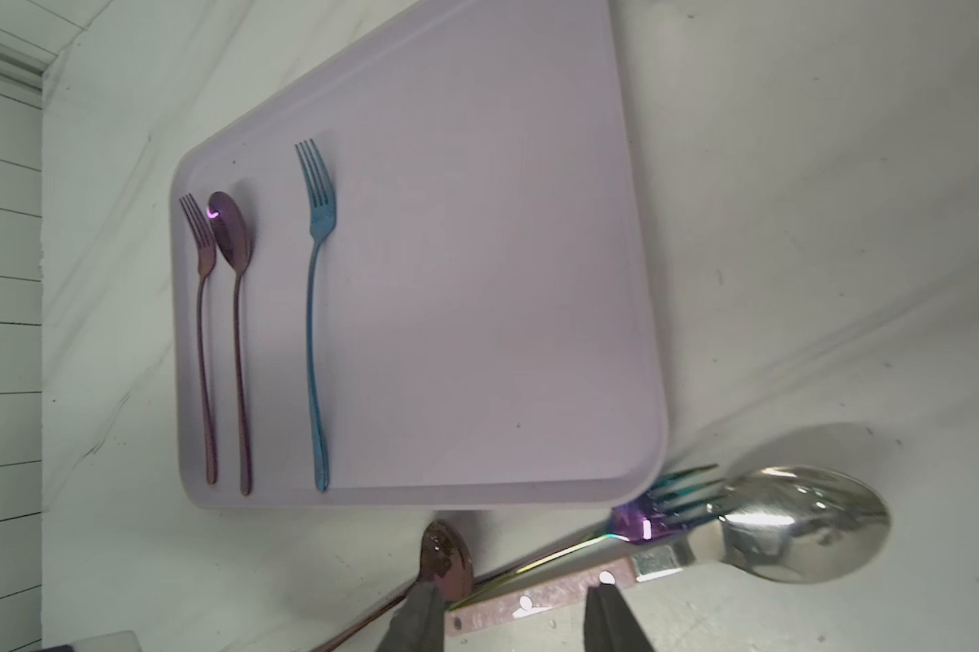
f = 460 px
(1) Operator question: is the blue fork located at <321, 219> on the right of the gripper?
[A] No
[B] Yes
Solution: [A] No
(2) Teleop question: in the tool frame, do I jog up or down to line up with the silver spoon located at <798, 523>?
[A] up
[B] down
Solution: [B] down
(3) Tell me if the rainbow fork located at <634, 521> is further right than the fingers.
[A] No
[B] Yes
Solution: [B] Yes
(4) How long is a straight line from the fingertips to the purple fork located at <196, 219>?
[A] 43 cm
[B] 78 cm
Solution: [A] 43 cm
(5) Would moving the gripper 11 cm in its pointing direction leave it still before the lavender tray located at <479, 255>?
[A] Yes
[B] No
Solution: [A] Yes
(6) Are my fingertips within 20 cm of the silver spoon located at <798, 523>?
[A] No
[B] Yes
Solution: [B] Yes
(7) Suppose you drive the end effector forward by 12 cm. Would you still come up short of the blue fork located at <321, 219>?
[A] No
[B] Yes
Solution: [B] Yes
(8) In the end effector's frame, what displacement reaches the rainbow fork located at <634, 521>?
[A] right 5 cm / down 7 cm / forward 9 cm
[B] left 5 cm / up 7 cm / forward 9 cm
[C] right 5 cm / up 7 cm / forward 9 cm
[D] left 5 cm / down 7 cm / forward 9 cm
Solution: [A] right 5 cm / down 7 cm / forward 9 cm
